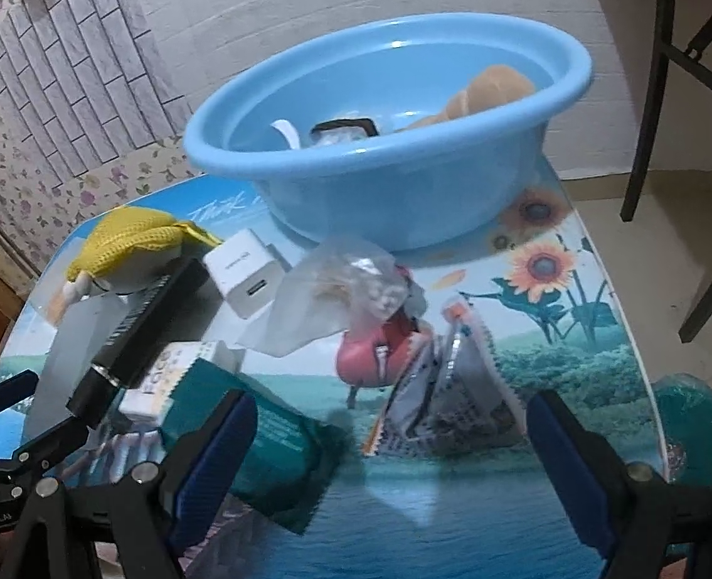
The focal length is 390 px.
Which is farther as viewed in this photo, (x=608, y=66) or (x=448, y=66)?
(x=608, y=66)

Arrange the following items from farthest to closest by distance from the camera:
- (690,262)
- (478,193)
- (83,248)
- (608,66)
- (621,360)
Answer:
(690,262) → (608,66) → (83,248) → (478,193) → (621,360)

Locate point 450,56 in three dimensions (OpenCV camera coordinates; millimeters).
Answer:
(75, -195, 273)

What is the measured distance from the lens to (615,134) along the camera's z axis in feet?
2.453

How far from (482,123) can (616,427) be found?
13.3 centimetres

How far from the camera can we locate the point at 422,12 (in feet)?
1.980

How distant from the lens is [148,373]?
188 millimetres

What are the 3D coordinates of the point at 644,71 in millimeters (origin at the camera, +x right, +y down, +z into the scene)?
(656, -513, 596)

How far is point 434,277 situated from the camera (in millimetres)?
205

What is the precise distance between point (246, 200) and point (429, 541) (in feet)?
0.938

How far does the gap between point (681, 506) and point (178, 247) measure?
28.2cm

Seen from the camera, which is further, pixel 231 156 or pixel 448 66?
pixel 448 66

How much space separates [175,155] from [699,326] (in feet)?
4.289

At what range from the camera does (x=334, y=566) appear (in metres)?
0.125

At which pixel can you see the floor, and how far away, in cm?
[700,229], 74.0 cm

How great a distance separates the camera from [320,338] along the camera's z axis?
0.656 ft

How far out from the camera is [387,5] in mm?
599

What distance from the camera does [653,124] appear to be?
60.3 centimetres
